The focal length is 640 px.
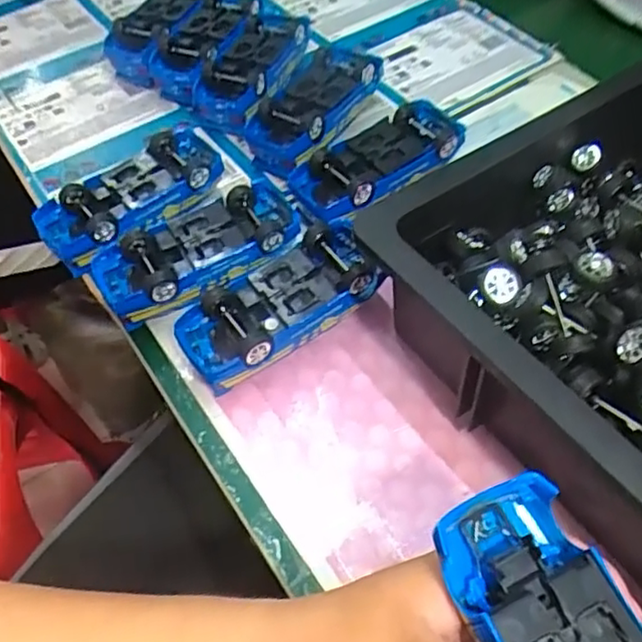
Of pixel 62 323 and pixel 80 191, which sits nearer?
pixel 80 191

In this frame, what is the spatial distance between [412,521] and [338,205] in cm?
21.2

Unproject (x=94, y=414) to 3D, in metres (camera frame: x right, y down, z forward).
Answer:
(-0.435, 0.179, 1.236)

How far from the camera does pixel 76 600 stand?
0.979 feet

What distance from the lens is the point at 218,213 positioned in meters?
0.431

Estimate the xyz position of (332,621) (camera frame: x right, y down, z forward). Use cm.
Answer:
(0.4, 11.6, 24.9)

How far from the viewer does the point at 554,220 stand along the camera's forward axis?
1.290 feet

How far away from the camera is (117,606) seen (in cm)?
29.2

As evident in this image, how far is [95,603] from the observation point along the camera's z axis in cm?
29.6

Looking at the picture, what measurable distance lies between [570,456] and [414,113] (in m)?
0.292

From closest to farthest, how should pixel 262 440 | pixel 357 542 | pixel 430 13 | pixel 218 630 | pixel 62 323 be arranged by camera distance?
pixel 218 630 → pixel 357 542 → pixel 262 440 → pixel 430 13 → pixel 62 323

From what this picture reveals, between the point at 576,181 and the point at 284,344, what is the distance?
0.215 metres

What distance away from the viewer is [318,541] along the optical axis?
0.330 metres

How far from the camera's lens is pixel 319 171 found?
471 millimetres

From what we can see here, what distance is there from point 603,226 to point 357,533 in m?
0.211

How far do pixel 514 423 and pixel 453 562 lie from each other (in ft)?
0.411

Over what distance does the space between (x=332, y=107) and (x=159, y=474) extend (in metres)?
0.314

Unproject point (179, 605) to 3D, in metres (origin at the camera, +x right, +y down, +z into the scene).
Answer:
(-0.063, 0.126, 0.285)

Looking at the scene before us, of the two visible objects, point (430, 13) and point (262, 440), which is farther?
point (430, 13)

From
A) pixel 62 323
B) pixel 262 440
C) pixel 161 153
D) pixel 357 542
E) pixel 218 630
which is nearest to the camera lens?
pixel 218 630

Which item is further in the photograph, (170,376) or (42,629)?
(170,376)

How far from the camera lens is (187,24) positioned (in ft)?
1.975

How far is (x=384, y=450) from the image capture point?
1.190 ft
